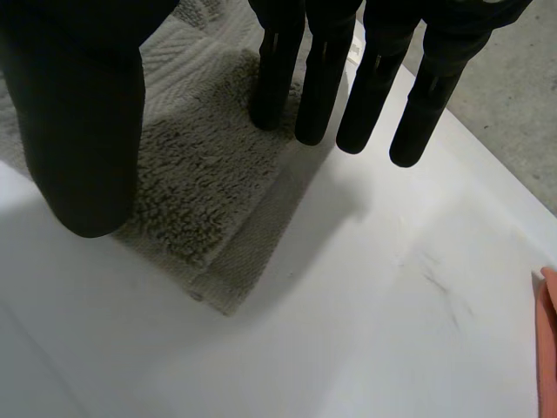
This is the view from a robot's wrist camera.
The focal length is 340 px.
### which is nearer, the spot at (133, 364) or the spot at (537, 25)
The spot at (133, 364) is nearer the lens.

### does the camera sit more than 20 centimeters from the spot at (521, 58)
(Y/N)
Y

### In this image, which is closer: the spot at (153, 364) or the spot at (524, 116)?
Closer: the spot at (153, 364)

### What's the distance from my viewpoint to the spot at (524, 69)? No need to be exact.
Looks like 44 centimeters.

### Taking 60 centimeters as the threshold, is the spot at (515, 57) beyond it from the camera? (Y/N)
N

